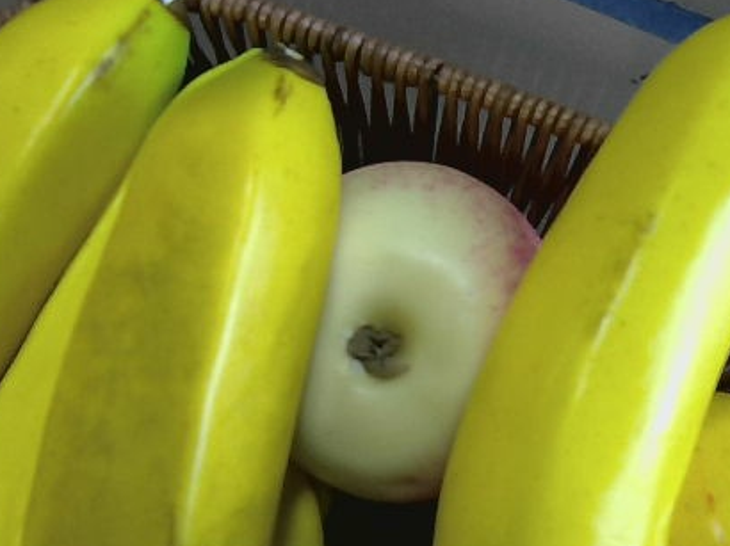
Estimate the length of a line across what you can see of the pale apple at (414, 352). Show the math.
True size ~ 7.7 cm
Endpoints: (386, 499), (450, 167)
Size in pixels = sqrt((450 - 386)**2 + (499 - 167)**2) = 338 px
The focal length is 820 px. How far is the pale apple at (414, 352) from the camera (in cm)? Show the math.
Depth = focal length * true size / size in pixels = 820 * 7.7 / 338 = 18.7 cm
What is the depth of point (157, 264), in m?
0.14
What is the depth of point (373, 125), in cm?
21.9
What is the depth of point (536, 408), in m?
0.14
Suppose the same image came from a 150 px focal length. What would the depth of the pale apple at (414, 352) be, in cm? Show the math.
Depth = focal length * true size / size in pixels = 150 * 7.7 / 338 = 3.4 cm
